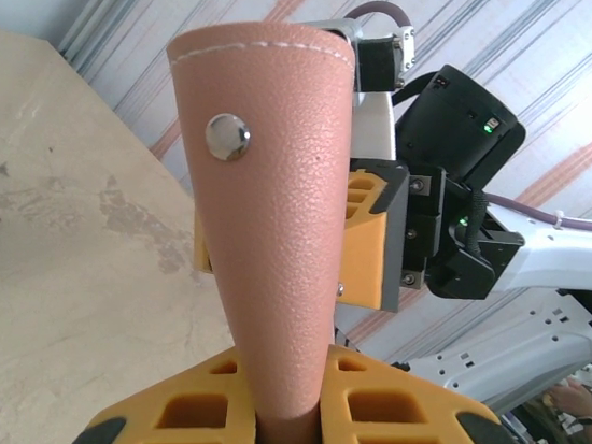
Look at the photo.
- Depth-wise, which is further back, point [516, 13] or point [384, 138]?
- Point [516, 13] lies farther out.
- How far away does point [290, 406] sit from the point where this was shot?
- Around 63 mm.
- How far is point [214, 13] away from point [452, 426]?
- 806 mm
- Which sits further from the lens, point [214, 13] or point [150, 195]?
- Farther: point [214, 13]
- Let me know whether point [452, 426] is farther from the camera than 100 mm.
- no
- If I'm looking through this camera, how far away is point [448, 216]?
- Roughly 283 mm from the viewpoint.
